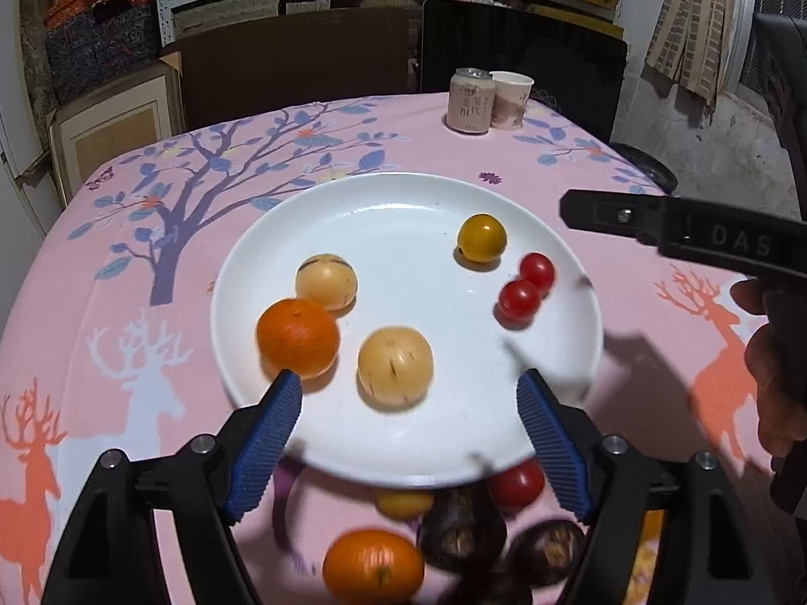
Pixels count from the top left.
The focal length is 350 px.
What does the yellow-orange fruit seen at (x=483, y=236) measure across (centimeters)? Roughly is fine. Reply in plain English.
The real-world width of the yellow-orange fruit seen at (x=483, y=236) is close to 4 cm.

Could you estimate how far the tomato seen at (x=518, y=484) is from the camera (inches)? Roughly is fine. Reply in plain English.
From where the picture was taken, the tomato seen at (x=518, y=484) is about 6 in away.

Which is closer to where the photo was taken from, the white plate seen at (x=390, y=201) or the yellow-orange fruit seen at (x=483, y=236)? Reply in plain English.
Of the white plate seen at (x=390, y=201) and the yellow-orange fruit seen at (x=483, y=236), the lower depth value goes to the yellow-orange fruit.

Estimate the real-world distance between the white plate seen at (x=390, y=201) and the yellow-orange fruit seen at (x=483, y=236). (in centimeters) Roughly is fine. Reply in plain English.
Taking depth into account, the white plate seen at (x=390, y=201) and the yellow-orange fruit seen at (x=483, y=236) are 10 cm apart.

